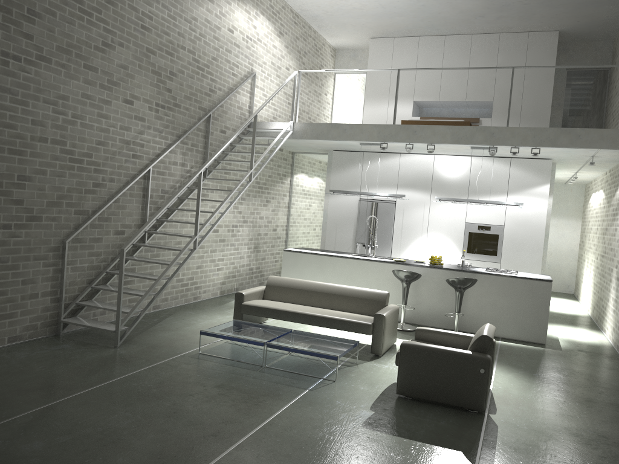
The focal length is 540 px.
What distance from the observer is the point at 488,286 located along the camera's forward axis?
828 centimetres

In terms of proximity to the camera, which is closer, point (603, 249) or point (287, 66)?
point (603, 249)

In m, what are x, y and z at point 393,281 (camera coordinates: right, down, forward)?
(1.38, 0.81, 8.83)

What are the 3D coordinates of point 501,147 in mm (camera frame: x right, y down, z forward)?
(3133, -1386, 8751)

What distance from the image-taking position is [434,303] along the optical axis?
8.59 meters

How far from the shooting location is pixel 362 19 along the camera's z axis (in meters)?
11.8

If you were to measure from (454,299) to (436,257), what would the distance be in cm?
80

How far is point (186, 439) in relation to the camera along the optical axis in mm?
3890

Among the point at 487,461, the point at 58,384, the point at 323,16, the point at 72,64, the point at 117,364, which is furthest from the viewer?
the point at 323,16

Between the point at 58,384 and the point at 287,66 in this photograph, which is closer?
the point at 58,384

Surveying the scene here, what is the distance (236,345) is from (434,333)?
2394 millimetres

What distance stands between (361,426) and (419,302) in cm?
453

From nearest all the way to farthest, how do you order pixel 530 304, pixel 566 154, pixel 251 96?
1. pixel 530 304
2. pixel 566 154
3. pixel 251 96

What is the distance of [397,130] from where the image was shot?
9.19m

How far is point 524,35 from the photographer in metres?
11.8

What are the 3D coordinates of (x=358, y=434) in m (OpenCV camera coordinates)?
(0.38, 1.60, 4.24)

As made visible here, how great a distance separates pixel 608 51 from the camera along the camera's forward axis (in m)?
11.9

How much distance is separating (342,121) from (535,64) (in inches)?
191

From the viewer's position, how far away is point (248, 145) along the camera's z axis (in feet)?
31.1

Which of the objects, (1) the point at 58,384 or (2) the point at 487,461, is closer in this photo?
(2) the point at 487,461

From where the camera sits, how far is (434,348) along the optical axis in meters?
5.04

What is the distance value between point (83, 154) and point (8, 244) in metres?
1.42

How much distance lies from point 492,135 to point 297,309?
4332 millimetres
